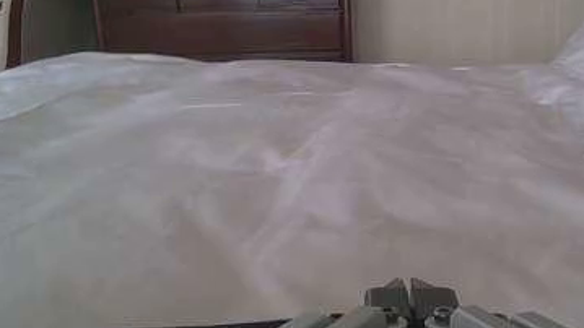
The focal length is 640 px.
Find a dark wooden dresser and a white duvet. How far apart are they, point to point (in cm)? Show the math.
Dark wooden dresser: pixel (215, 8), depth ≈ 278.3 cm
White duvet: pixel (78, 192), depth ≈ 51.5 cm
Difference in the image plane ≈ 80.6 cm
Depth difference = 278.3 - 51.5 = 226.8 cm
Distance = √(difference in the image plane² + depth difference²) = √(80.6² + 226.8²) = 240.7 cm
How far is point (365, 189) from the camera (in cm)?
50.2
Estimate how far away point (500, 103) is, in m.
0.835
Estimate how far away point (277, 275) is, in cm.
37.7
